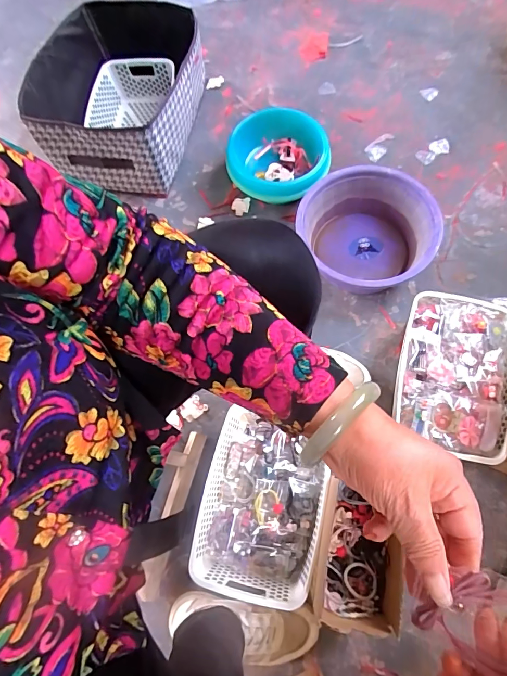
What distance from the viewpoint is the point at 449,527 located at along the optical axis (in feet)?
0.749

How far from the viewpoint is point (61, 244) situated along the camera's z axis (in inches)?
9.60

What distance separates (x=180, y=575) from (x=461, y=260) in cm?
87.5

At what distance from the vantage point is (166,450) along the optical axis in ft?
1.439

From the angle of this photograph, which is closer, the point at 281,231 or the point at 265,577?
the point at 281,231

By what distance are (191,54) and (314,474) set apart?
3.377 feet

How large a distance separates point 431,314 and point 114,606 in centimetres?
65.0

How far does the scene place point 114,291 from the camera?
0.285 meters

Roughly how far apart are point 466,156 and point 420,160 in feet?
0.379

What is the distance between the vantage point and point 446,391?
0.649 metres

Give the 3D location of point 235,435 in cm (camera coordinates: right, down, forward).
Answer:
(-3.3, 18.5, 72.0)

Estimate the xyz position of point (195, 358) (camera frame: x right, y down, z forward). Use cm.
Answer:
(-4.2, 1.5, 28.2)

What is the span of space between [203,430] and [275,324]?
1.804 feet

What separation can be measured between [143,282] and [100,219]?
0.165ft

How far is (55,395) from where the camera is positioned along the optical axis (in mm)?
232

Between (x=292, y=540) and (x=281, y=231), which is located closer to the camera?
(x=281, y=231)

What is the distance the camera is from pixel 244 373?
10.39 inches

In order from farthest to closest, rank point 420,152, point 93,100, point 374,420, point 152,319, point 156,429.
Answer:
1. point 93,100
2. point 420,152
3. point 156,429
4. point 152,319
5. point 374,420

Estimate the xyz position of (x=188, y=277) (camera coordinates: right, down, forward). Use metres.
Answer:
(-0.047, -0.044, 0.284)

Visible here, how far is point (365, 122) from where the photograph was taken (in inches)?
40.09

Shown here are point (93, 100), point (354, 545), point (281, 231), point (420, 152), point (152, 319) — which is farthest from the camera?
point (93, 100)

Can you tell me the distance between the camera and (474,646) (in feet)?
0.680
